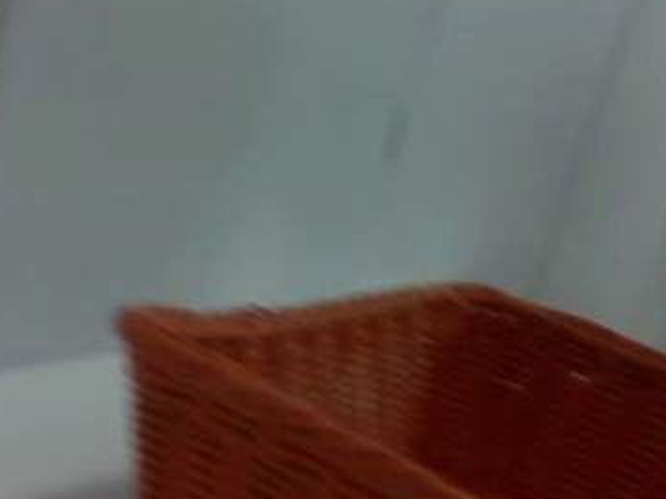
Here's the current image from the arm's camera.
The 3D distance between the spot at (x=345, y=72) and the spot at (x=241, y=8) comes to 13.5 centimetres.
In the depth comparison of the spot at (x=55, y=473) and the spot at (x=407, y=447), the closer one is the spot at (x=55, y=473).
The real-world distance between the spot at (x=127, y=12) and the spot at (x=97, y=327) is approximately 17.6 centimetres.
The distance between the lens and the spot at (x=97, y=327) is 62.3 centimetres.
